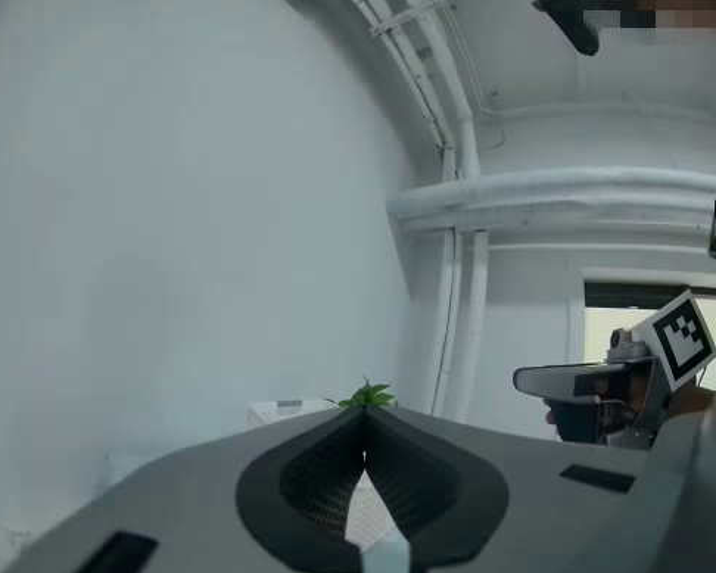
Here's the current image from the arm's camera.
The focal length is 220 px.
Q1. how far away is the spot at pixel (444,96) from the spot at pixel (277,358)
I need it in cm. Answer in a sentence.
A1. Going straight from the spot at pixel (277,358) to the spot at pixel (444,96) covers 204.5 centimeters.

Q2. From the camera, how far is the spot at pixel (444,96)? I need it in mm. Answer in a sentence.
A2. From the viewpoint of this photo, the spot at pixel (444,96) is 1351 millimeters away.

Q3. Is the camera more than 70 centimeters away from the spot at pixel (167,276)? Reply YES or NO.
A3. NO

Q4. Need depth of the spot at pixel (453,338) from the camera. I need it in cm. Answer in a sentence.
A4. The camera is separated from the spot at pixel (453,338) by 120.1 centimeters.

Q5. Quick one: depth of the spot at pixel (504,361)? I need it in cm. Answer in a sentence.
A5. The range from the camera to the spot at pixel (504,361) is 116.3 centimeters.

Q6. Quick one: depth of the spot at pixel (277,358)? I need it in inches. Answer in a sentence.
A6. The spot at pixel (277,358) sits 29.9 inches from the camera.

